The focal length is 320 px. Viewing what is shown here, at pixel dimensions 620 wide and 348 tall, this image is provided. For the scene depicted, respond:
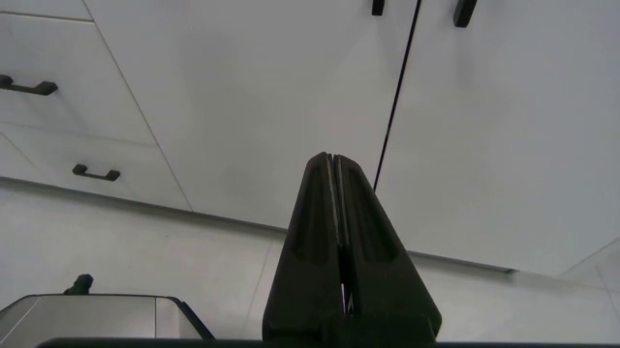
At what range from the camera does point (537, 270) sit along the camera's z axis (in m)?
0.66

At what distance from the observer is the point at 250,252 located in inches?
30.85

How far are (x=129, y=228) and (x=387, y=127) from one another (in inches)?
28.29

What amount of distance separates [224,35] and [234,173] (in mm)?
269

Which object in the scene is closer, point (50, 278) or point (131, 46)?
point (131, 46)

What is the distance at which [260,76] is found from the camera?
420mm

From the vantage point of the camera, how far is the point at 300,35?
36.8cm

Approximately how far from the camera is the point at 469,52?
1.150 feet

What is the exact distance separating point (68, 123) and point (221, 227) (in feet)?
1.32

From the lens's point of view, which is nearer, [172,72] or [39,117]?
[172,72]

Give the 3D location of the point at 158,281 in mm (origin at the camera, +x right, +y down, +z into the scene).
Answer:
(-350, 248, 737)

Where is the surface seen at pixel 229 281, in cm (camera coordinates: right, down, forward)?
(-18.5, 24.8, 73.8)

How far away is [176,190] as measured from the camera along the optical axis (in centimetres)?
67.9

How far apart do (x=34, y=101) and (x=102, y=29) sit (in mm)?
259

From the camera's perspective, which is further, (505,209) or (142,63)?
(505,209)

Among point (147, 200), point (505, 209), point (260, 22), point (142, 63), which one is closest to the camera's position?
point (260, 22)

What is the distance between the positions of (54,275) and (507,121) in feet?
3.19

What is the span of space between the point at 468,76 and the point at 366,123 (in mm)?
138

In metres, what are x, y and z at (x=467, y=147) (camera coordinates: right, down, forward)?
(0.226, -0.040, 0.452)

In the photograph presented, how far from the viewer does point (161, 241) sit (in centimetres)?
80.2

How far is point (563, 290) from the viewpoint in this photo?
0.75 meters

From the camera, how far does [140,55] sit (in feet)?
1.40

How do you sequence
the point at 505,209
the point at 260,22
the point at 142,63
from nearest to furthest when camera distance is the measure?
1. the point at 260,22
2. the point at 142,63
3. the point at 505,209
